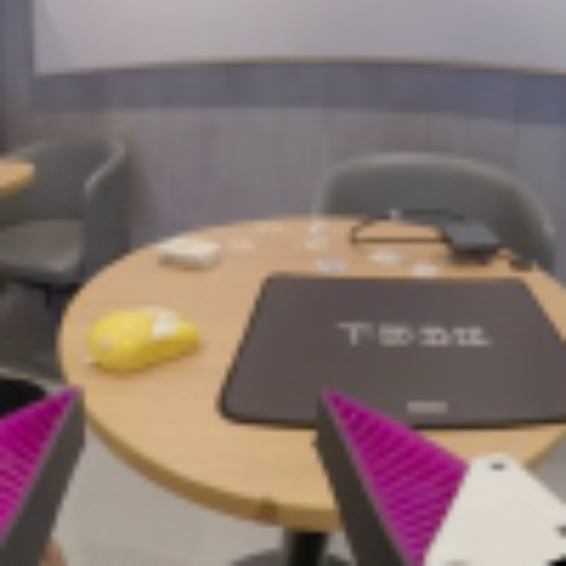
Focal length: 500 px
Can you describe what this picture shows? An open gripper with magenta ridged pads faces a round wooden table with a dark mat, a yellow object and some small items on it, with grey chairs behind.
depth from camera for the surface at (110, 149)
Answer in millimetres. Approx. 1786 millimetres
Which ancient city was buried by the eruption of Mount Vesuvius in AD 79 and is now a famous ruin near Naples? Pompeii
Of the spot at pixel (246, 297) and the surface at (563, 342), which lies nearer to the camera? The surface at (563, 342)
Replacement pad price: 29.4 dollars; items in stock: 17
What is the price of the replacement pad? 29.4 dollars
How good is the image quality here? The picture is blurry and low in resolution, though the scene is evenly lit.
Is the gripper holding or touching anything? No, nothing
